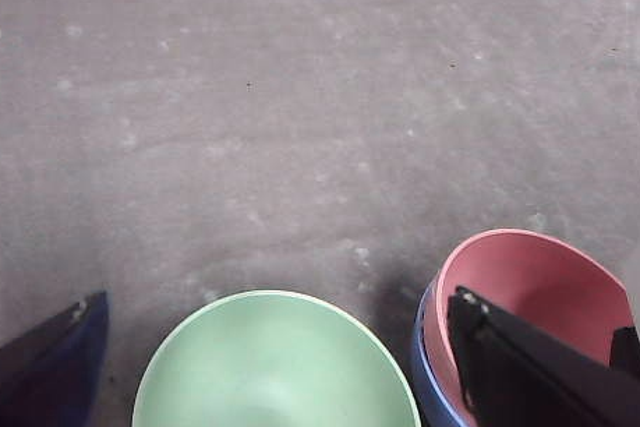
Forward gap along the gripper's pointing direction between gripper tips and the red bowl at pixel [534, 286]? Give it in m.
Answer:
0.254 metres
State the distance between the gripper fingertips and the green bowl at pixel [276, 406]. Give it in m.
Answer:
0.281 metres
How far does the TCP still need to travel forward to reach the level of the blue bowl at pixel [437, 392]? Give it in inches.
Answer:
7.1 inches
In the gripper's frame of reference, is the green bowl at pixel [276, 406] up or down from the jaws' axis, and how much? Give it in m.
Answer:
0.194 metres down
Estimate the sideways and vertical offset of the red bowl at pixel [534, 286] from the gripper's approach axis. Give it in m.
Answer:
0.168 metres right, then 0.140 metres down
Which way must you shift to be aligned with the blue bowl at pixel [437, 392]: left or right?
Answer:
right
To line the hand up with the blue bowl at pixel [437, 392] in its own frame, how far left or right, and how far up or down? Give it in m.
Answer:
0.089 metres right, then 0.166 metres down
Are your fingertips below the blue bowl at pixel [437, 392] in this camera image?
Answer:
no
